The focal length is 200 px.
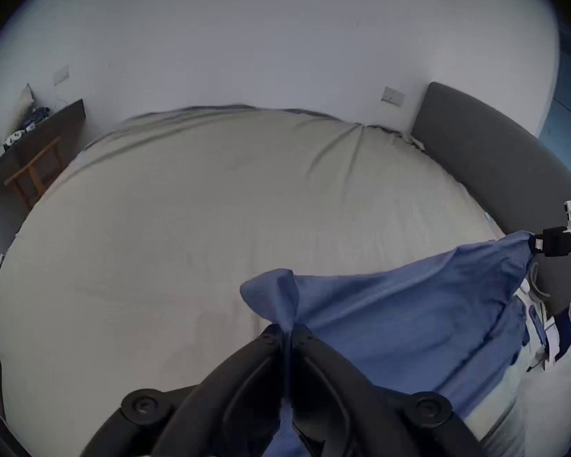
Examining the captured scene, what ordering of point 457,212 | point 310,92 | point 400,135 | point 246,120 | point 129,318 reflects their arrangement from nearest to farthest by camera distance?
point 129,318, point 457,212, point 246,120, point 310,92, point 400,135

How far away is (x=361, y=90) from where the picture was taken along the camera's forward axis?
0.992 meters

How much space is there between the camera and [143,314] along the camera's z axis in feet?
0.745

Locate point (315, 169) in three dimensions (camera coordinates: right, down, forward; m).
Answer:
(0.087, -0.175, 0.567)

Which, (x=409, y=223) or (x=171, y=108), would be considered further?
(x=171, y=108)

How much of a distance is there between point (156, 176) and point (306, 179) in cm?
40.5

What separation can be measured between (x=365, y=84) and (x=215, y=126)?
93.3 centimetres

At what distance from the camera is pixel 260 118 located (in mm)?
866

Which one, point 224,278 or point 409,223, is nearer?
point 224,278

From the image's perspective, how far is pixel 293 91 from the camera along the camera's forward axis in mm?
975

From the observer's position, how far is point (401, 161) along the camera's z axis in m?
0.787

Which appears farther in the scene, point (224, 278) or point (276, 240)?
point (276, 240)

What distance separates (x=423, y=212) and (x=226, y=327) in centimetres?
60.2

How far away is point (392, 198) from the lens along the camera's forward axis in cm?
53.2

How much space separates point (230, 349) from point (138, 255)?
0.233 metres

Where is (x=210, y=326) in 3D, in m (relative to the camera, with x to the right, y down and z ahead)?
(-0.104, 0.132, 0.238)

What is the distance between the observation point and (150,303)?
0.789 ft

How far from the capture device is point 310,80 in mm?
934

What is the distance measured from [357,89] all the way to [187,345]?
1395 mm

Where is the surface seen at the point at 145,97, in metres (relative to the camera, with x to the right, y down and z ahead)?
(-0.799, -0.766, 0.802)

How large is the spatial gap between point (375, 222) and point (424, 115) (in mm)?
1234

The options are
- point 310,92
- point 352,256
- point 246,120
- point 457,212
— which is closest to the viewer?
point 352,256

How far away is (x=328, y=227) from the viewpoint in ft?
1.320
